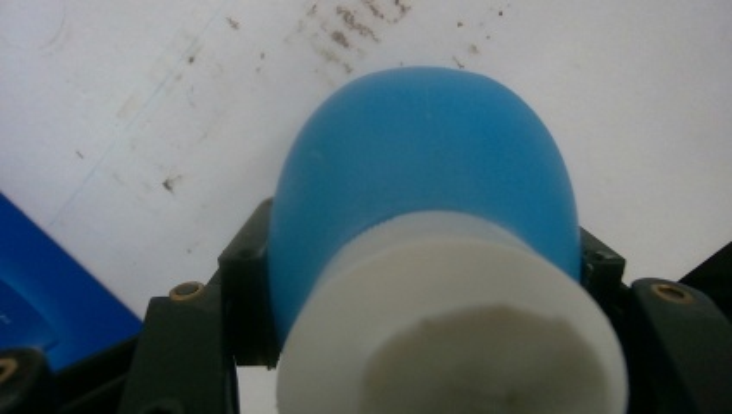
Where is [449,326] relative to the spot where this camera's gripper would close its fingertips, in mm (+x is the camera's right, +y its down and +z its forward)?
(3, 12, -54)

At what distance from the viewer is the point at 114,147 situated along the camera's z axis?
8.90 inches

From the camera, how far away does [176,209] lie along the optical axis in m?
0.232

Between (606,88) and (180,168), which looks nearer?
(606,88)

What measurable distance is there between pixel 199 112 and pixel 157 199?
0.061m

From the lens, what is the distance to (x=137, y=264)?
24.1 cm

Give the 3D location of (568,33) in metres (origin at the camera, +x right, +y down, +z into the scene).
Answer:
(0.108, -0.091, 0.195)

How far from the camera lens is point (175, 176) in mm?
227

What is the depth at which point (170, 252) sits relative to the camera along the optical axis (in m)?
0.238

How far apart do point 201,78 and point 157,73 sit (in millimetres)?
26

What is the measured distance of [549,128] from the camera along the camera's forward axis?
0.206 m

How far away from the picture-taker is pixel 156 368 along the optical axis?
63 mm

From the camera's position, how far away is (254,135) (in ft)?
0.718

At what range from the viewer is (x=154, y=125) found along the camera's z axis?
0.222 metres

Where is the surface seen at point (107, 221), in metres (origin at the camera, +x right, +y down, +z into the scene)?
(-0.164, 0.010, 0.237)

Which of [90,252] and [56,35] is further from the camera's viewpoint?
[90,252]

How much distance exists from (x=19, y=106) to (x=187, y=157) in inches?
4.20

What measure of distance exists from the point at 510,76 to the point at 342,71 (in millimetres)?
92

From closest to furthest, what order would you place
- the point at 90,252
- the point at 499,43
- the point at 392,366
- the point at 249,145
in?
1. the point at 392,366
2. the point at 499,43
3. the point at 249,145
4. the point at 90,252

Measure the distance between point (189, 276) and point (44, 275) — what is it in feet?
0.264

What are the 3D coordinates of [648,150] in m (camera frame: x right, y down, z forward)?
(0.157, -0.031, 0.205)

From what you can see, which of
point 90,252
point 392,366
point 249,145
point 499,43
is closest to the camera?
point 392,366

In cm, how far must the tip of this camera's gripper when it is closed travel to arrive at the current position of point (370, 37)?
13.5

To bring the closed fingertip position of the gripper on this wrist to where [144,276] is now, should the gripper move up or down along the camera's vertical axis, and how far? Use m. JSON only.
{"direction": "down", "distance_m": 0.040}

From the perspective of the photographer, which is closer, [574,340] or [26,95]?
[574,340]

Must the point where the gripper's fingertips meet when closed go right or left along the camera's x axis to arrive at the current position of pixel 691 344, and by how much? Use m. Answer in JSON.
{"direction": "right", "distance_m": 0.050}

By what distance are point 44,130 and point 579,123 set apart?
0.315 metres
